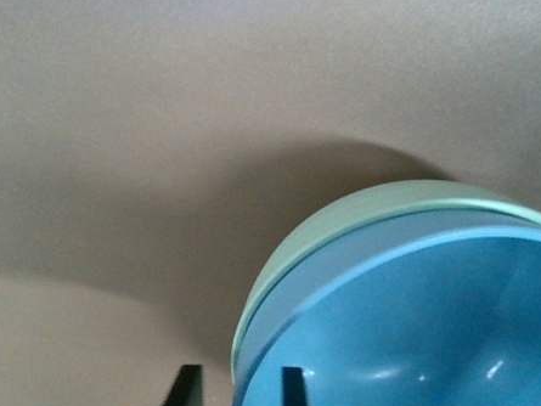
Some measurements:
The camera sees the blue bowl at pixel [449, 350] at a depth of 20.6 centimetres.
Along the camera's viewing axis, the spot at [55, 395] is 24.6 centimetres out.
Between the spot at [227, 120] and the spot at [354, 213], the object deeper in the scene is the spot at [227, 120].
The depth of the spot at [131, 238] is 20.2 centimetres.
The spot at [253, 26] lies at roughly 16.4 centimetres from the camera.
The distance separating the blue bowl at pixel [449, 350] and the spot at [131, 238] is roughly 14.8 centimetres.
Seen from the camera, the spot at [118, 102] lies at a depth of 17.5 centimetres.
